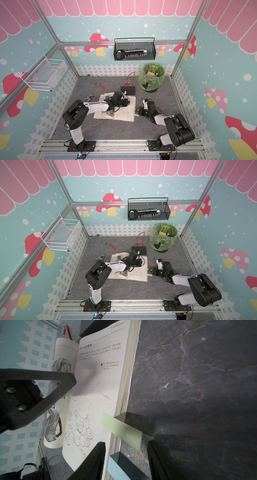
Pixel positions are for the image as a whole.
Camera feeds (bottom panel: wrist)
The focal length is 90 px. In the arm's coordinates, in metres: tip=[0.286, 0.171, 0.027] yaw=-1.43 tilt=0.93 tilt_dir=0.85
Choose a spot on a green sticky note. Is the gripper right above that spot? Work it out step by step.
Green sticky note: pixel (122, 430)
Spot straight below the gripper: (131, 447)
Offset right in the image: about -0.015 m
Offset up in the image: about 0.014 m
Image right, in the arm's axes = (cos(yaw), sin(yaw)) = (cos(-1.43), sin(-1.43)) = (0.140, -0.990)
Image up, in the arm's axes = (-sin(yaw), cos(yaw)) = (0.990, 0.140)
Move = offset right * image right + offset up * image up = -0.015 * (0.140, -0.990) + 0.014 * (0.990, 0.140) = (0.012, 0.017) m
Goal = tip + move = (0.286, 0.171) + (0.012, 0.017) = (0.298, 0.188) m
Distance to move = sqrt(0.012^2 + 0.017^2) = 0.021 m
Lined up (within 0.02 m)? 0.021 >= 0.02, so no
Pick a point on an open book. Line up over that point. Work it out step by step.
Open book: pixel (97, 375)
Spot straight below the gripper: (131, 447)
Offset right in the image: about -0.078 m
Offset up in the image: about 0.101 m
Image right, in the arm's axes = (cos(yaw), sin(yaw)) = (cos(-1.43), sin(-1.43)) = (0.140, -0.990)
Image up, in the arm's axes = (-sin(yaw), cos(yaw)) = (0.990, 0.140)
Move = offset right * image right + offset up * image up = -0.078 * (0.140, -0.990) + 0.101 * (0.990, 0.140) = (0.089, 0.091) m
Goal = tip + move = (0.286, 0.171) + (0.089, 0.091) = (0.375, 0.262) m
Distance to move = sqrt(0.089^2 + 0.091^2) = 0.127 m
Lined up before moving (within 0.02 m)? 0.127 >= 0.02, so no
